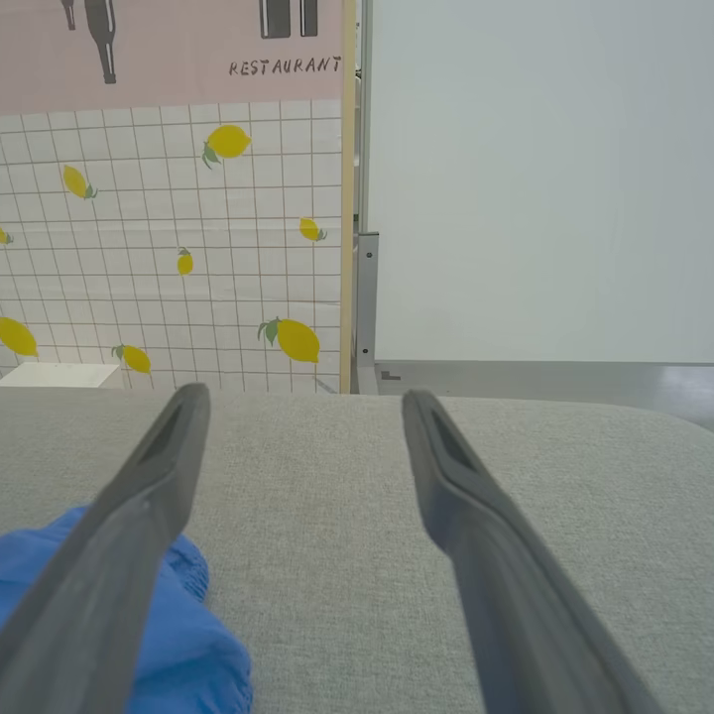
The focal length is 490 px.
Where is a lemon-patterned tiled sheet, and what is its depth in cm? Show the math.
Pixel: (104, 234)
Edges: (28, 115), (36, 359)
Apparent size = √((36 - 28)² + (359 - 115)²) = 244 px
True size ≈ 47.2 cm
Depth = focal length × true size / apparent size = 490 × 47.2 / 244 = 94.8 cm
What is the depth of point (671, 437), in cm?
36.9
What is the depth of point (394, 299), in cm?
105.1
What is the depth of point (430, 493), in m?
0.085
